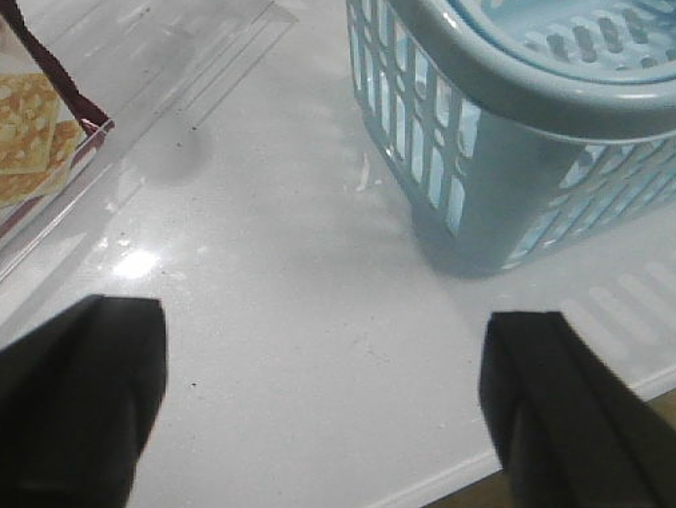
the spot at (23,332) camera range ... 0.354m.
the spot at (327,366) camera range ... 0.348m.
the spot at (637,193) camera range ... 0.346m.
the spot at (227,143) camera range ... 0.418m.
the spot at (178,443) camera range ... 0.329m.
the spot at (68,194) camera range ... 0.396m.
